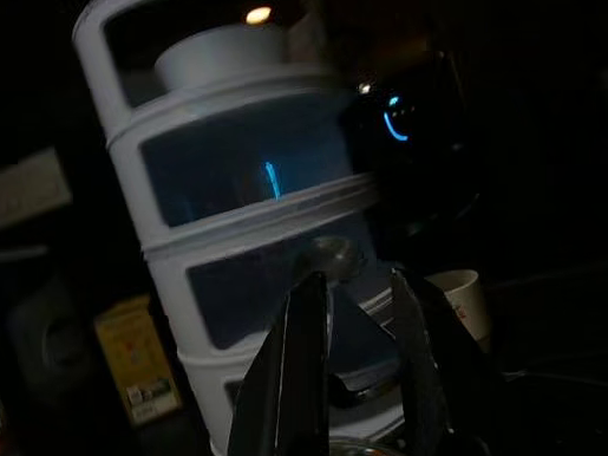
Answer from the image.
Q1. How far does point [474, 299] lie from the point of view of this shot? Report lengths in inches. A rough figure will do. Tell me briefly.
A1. Point [474, 299] lies at roughly 21in from the camera.

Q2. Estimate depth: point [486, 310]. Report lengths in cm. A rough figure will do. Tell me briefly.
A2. Along the camera's viewing axis, point [486, 310] is 54cm out.

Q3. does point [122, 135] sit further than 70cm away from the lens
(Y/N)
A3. N

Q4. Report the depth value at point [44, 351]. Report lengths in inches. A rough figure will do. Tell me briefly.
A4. The range from the camera to point [44, 351] is 22in.

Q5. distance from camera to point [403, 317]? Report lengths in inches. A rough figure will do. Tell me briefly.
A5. Point [403, 317] appears at a camera distance of 4in.

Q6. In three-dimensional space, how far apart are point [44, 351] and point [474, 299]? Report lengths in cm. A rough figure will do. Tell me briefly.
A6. distance from point [44, 351] to point [474, 299] is roughly 49cm

